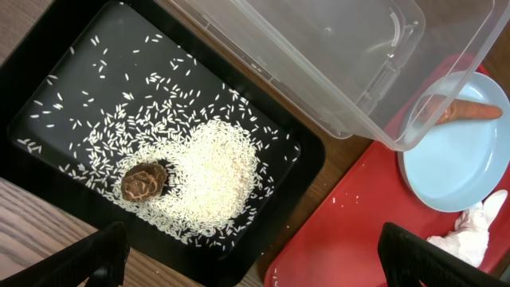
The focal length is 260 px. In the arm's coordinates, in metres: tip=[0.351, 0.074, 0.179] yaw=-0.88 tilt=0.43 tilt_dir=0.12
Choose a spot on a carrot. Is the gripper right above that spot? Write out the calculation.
Carrot: pixel (464, 110)
Going straight down, the gripper lands at: (211, 158)
Error right in the image: about 0.309 m
Error up in the image: about 0.056 m
Image right, in the arm's axes = (cos(yaw), sin(yaw)) = (cos(-0.88), sin(-0.88)) = (0.637, -0.771)
Image up, in the arm's axes = (-sin(yaw), cos(yaw)) = (0.771, 0.637)
Move = error right * image right + error up * image up = 0.309 * (0.637, -0.771) + 0.056 * (0.771, 0.637) = (0.240, -0.203) m
New position = tip + move = (0.351, 0.074) + (0.240, -0.203) = (0.591, -0.129) m
Length of the move = sqrt(0.240^2 + (-0.203)^2) = 0.314 m
Lined up (within 0.02 m)? 0.314 >= 0.02, so no
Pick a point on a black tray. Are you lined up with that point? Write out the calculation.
Black tray: pixel (213, 267)
Going straight down, the gripper lands at: (211, 158)
Error right in the image: about 0.001 m
Error up in the image: about -0.119 m
Image right, in the arm's axes = (cos(yaw), sin(yaw)) = (cos(-0.88), sin(-0.88)) = (0.637, -0.771)
Image up, in the arm's axes = (-sin(yaw), cos(yaw)) = (0.771, 0.637)
Move = error right * image right + error up * image up = 0.001 * (0.637, -0.771) + (-0.119) * (0.771, 0.637) = (-0.091, -0.077) m
New position = tip + move = (0.351, 0.074) + (-0.091, -0.077) = (0.260, -0.003) m
Length of the move = sqrt((-0.091)^2 + (-0.077)^2) = 0.119 m
Lined up (within 0.02 m)? 0.119 >= 0.02, so no
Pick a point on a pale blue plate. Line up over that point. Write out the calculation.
Pale blue plate: pixel (454, 166)
Going straight down, the gripper lands at: (211, 158)
Error right in the image: about 0.338 m
Error up in the image: about -0.020 m
Image right, in the arm's axes = (cos(yaw), sin(yaw)) = (cos(-0.88), sin(-0.88)) = (0.637, -0.771)
Image up, in the arm's axes = (-sin(yaw), cos(yaw)) = (0.771, 0.637)
Move = error right * image right + error up * image up = 0.338 * (0.637, -0.771) + (-0.020) * (0.771, 0.637) = (0.200, -0.273) m
New position = tip + move = (0.351, 0.074) + (0.200, -0.273) = (0.551, -0.199) m
Length of the move = sqrt(0.200^2 + (-0.273)^2) = 0.338 m
Lined up before moving (within 0.02 m)? 0.338 >= 0.02, so no
